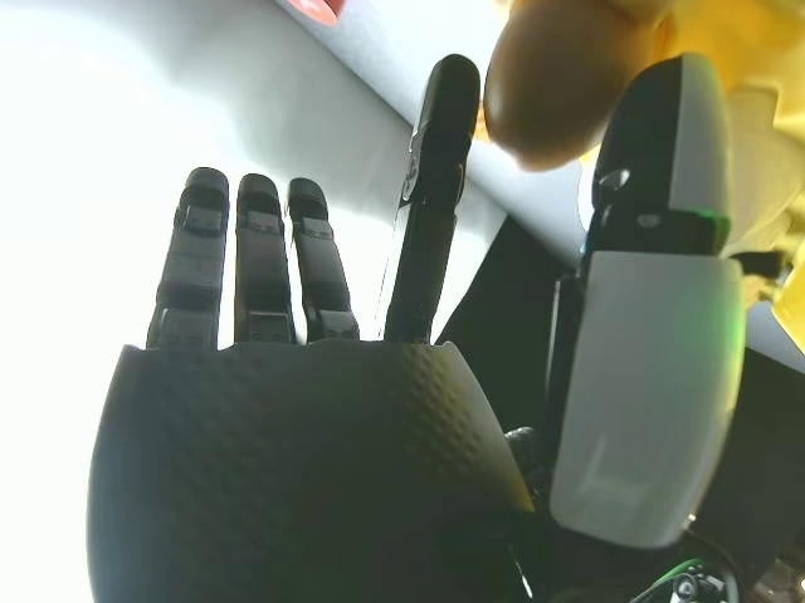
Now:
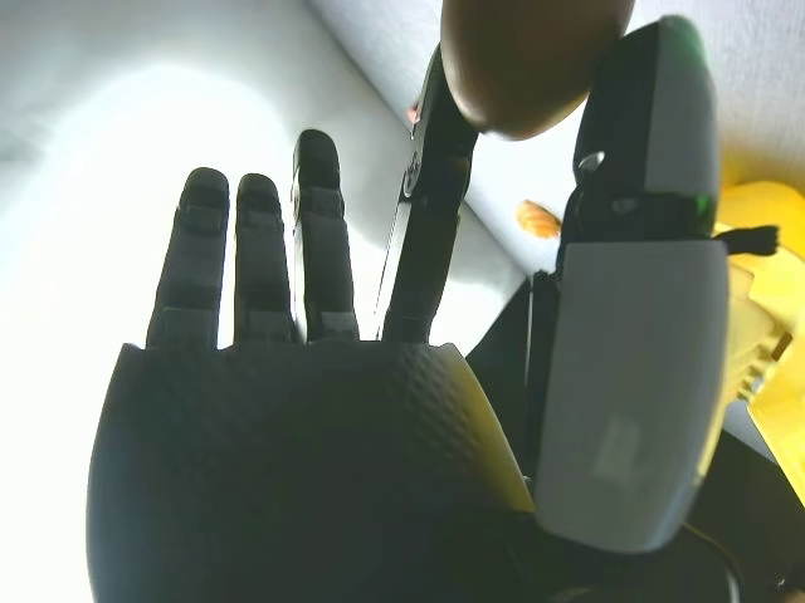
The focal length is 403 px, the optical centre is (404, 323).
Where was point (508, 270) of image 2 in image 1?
[486, 206]
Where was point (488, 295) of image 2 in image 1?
[469, 240]
